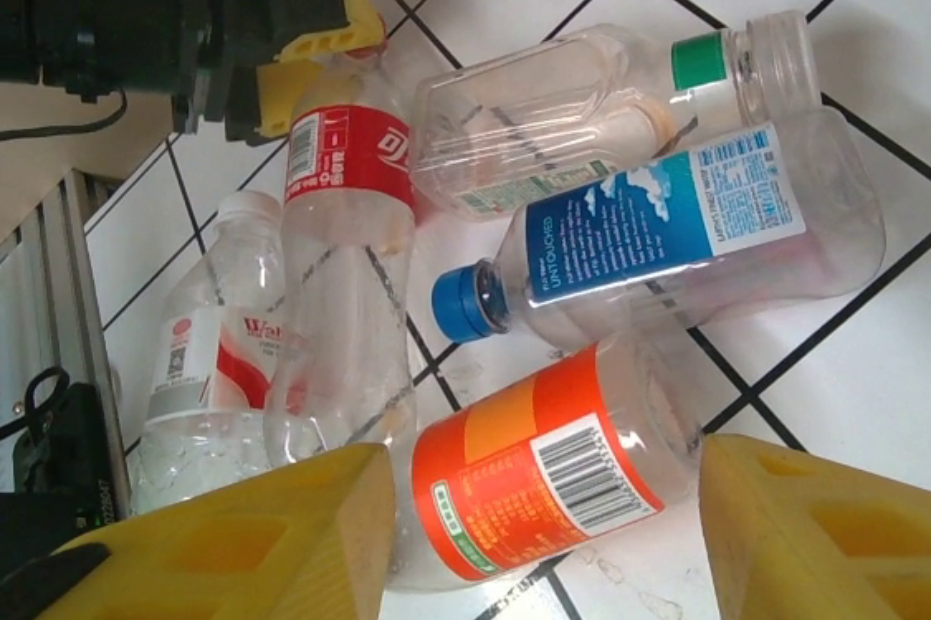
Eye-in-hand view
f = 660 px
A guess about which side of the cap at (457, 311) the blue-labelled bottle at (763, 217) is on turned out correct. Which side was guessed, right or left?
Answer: right
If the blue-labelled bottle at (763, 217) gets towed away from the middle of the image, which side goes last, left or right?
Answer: left
